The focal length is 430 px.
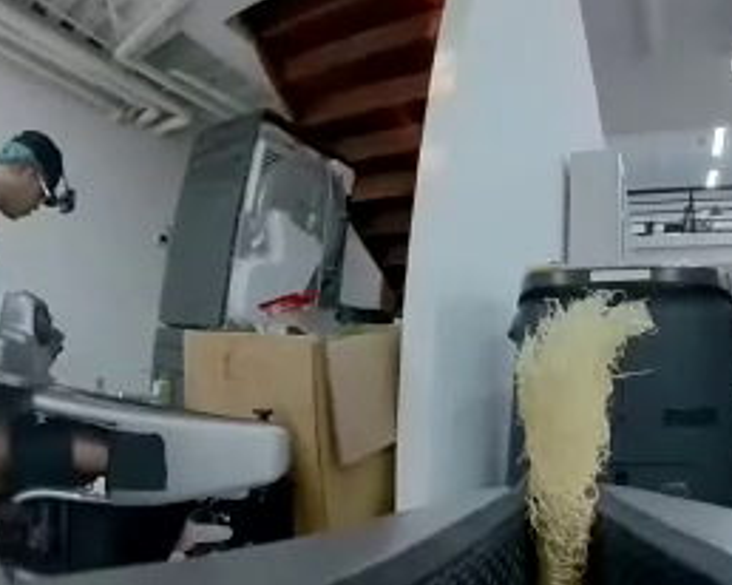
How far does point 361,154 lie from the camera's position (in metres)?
2.829

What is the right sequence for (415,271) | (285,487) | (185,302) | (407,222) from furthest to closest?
(407,222) → (185,302) → (415,271) → (285,487)

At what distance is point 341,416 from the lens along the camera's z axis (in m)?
0.945

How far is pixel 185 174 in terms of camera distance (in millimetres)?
2230

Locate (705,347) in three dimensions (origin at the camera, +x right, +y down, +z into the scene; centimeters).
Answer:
(70.7, 13.3, 71.4)

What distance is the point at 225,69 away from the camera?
119.44 inches

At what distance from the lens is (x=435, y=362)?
103.7 cm

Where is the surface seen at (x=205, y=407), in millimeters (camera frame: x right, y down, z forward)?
(-433, 296, 1197)

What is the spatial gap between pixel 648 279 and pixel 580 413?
0.925m

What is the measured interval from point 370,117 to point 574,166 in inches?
51.09

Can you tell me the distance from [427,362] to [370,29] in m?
2.051

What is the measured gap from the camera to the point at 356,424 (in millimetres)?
973

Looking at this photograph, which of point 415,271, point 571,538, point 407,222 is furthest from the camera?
point 407,222

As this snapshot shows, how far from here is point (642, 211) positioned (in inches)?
186.20

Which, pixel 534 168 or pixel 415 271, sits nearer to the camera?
pixel 415 271

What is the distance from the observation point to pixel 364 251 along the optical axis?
3.534 m

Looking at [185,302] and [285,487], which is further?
[185,302]

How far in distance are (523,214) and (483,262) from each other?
1.481 ft

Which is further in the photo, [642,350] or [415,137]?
[415,137]

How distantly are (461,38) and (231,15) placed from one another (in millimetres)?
1739

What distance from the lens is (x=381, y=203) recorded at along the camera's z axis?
3.117m

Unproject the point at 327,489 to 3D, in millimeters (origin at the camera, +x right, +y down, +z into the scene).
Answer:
(-101, 417, 930)

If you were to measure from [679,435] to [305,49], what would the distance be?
279.6 centimetres
